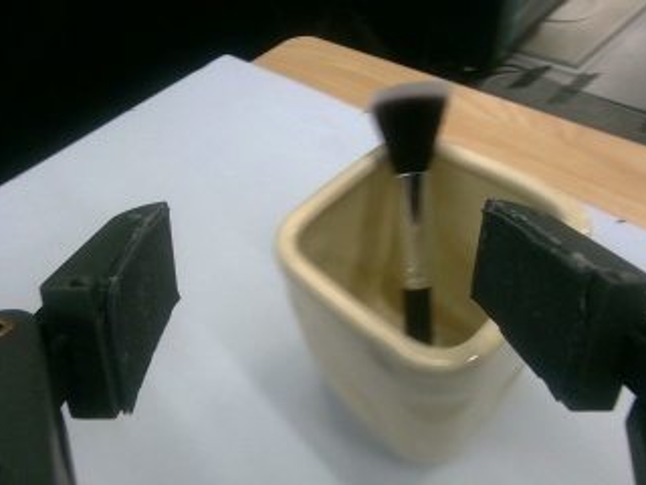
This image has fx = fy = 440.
From the viewpoint of this photo, the surface at (152,300) is 3.4in away.
In camera coordinates, the surface at (41,257) has a depth of 12.3in.
Measured from the camera, the closer of the surface at (336,57) and the surface at (578,41) is the surface at (336,57).
From where the picture was taken, the surface at (39,219) is about 13.3in away.
